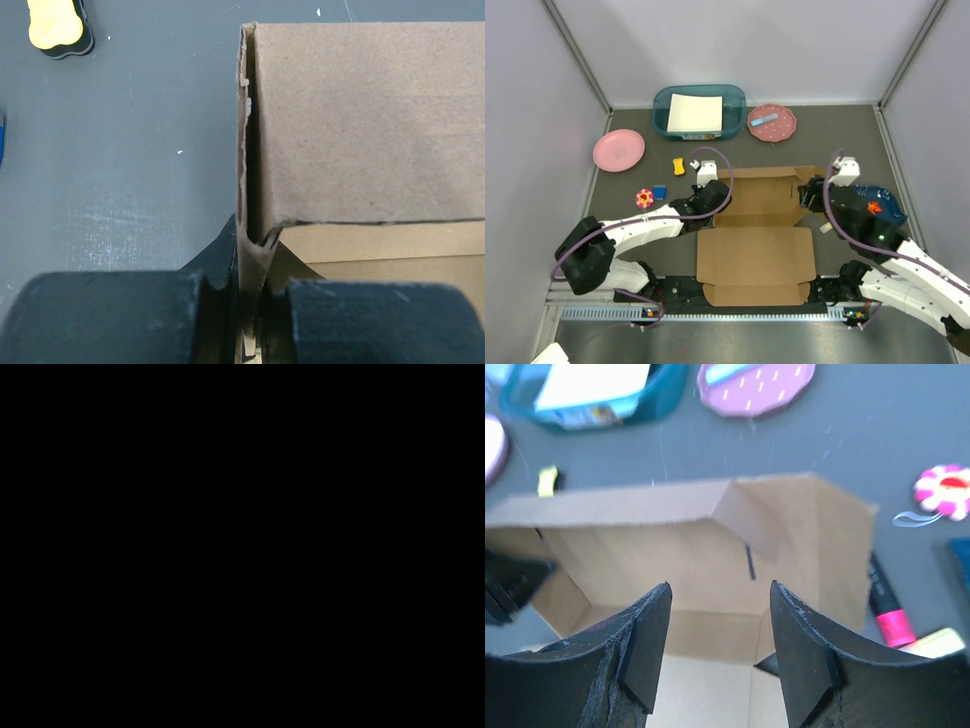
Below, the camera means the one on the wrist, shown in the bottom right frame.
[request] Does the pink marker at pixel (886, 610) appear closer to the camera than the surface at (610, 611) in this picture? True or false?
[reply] true
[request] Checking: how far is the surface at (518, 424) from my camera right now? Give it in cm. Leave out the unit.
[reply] 63.3
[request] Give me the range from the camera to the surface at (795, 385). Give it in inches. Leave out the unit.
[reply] 17.8
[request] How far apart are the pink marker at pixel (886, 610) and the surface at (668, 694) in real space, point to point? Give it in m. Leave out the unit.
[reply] 0.260
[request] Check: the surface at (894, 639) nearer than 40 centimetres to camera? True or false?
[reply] true
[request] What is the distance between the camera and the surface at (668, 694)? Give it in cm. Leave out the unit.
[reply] 34.4
